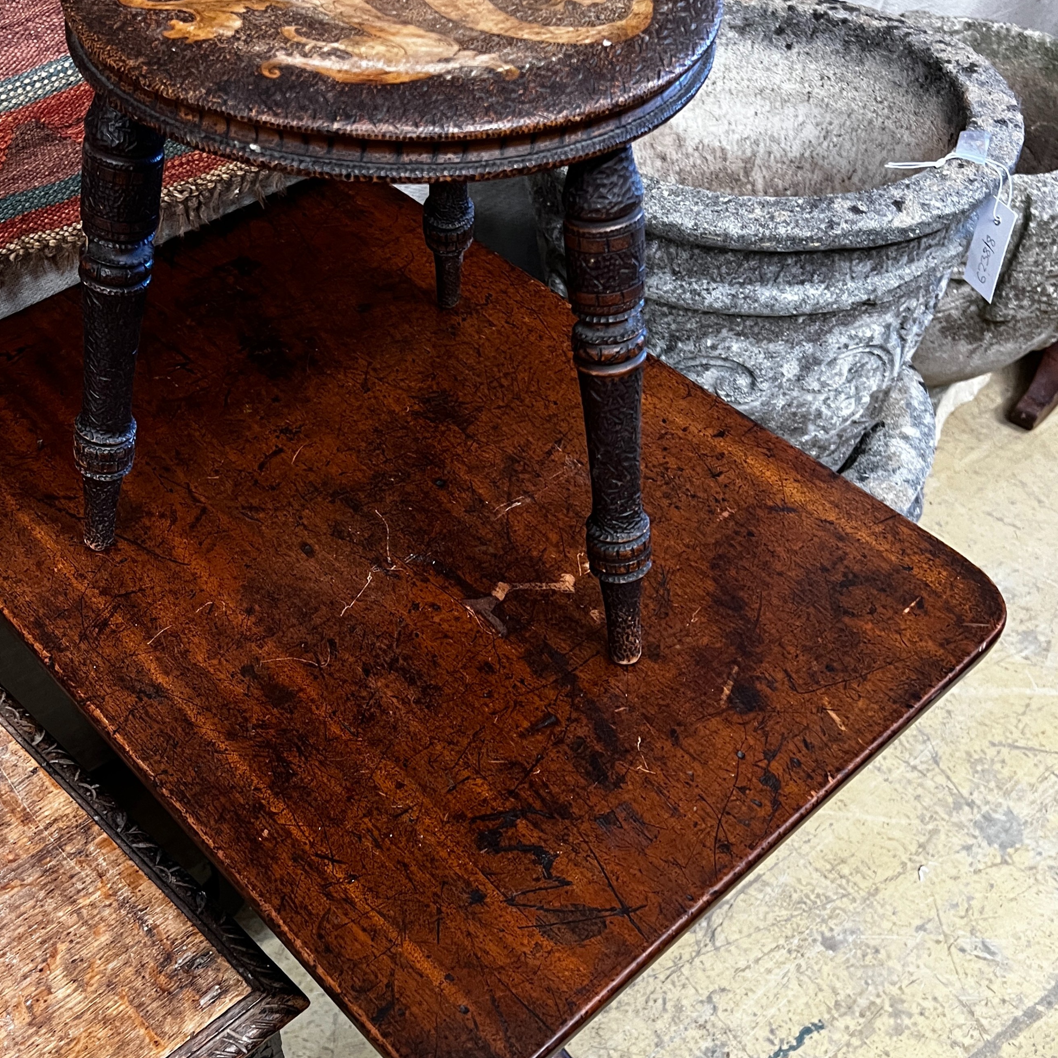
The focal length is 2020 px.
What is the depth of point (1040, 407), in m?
2.232
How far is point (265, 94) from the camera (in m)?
1.104
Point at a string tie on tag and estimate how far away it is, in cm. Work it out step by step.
Location: (972, 155)
Endpoints: (897, 160), (1013, 185)
Size in the image = sqrt((1013 - 897)^2 + (185 - 160)^2) = 119 px
Real size ≈ 9.7 cm
Depth = focal length * real size / size in the image = 2020 * 9.7 / 119 = 164.7 cm
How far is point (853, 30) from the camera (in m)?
1.799
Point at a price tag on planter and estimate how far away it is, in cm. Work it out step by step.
Location: (989, 247)
Endpoints: (980, 295), (1000, 200)
Size in the image = sqrt((1000 - 980)^2 + (295 - 200)^2) = 97 px
Real size ≈ 8.7 cm
Depth = focal length * real size / size in the image = 2020 * 8.7 / 97 = 181.2 cm
